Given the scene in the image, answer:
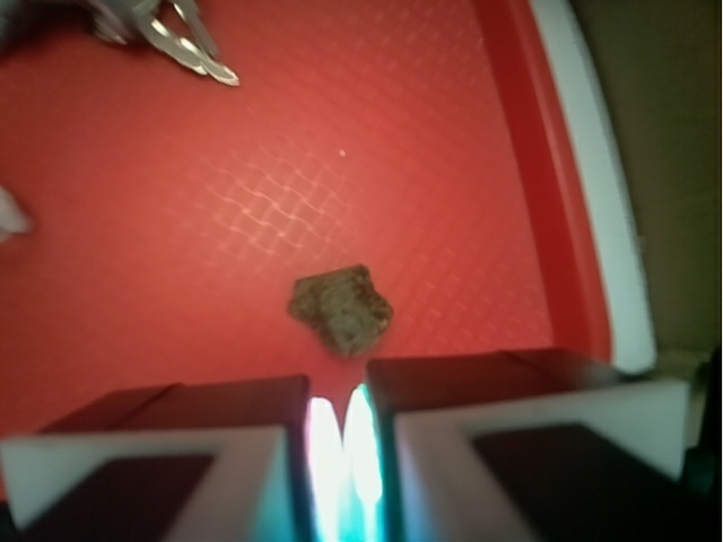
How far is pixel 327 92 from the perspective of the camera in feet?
0.489

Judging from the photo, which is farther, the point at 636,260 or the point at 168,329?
the point at 636,260

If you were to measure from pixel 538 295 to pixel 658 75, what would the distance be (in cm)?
10.6

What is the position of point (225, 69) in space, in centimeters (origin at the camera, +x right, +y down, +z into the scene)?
(-4.7, -8.2, 14.3)

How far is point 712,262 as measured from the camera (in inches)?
5.40

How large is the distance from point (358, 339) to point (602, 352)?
0.104m

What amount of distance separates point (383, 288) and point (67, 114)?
0.467 feet

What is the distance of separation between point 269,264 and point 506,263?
0.323 feet

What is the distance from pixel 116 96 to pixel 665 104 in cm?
22.3

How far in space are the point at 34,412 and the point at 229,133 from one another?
13.2cm

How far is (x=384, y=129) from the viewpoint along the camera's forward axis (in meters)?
0.151

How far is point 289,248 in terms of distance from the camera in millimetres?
145

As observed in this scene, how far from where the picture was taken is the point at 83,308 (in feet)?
0.446

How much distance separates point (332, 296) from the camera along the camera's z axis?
4.84 inches

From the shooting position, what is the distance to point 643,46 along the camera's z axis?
0.142 meters

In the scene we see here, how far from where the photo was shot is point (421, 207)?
15.2 cm

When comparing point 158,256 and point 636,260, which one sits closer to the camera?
point 158,256

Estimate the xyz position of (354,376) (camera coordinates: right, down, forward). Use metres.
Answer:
(0.004, 0.039, 0.147)

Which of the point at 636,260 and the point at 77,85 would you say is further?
the point at 636,260

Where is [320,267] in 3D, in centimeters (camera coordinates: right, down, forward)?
(-0.9, -0.4, 14.6)

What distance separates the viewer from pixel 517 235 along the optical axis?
15.7 cm
